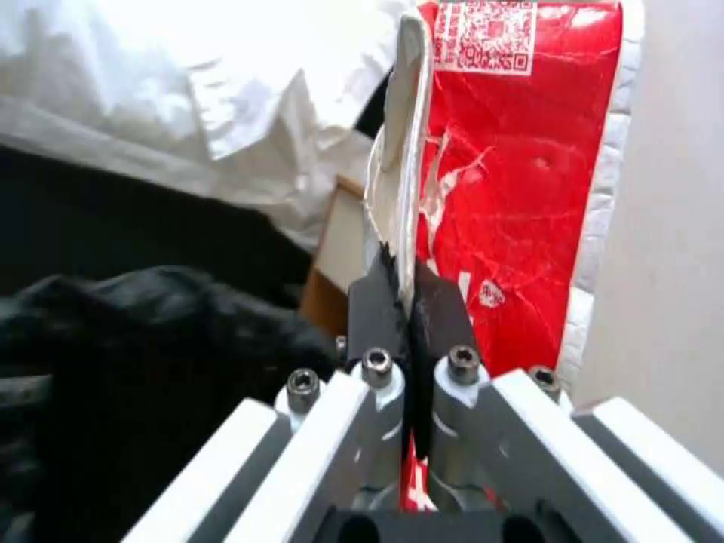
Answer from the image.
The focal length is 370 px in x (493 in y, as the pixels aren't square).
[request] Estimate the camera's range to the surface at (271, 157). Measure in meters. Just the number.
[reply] 0.613
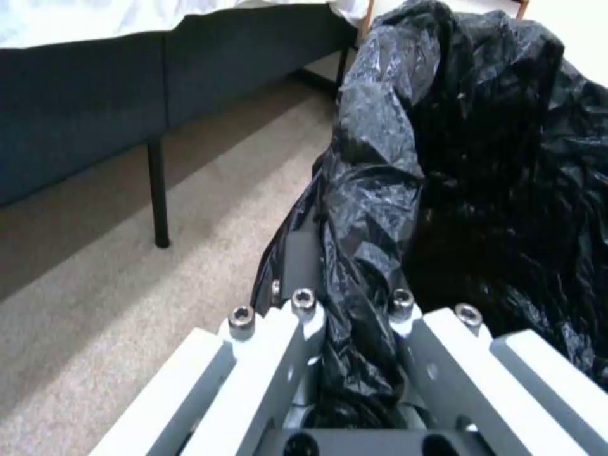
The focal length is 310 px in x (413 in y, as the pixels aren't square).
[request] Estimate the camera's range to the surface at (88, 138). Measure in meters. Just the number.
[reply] 0.385
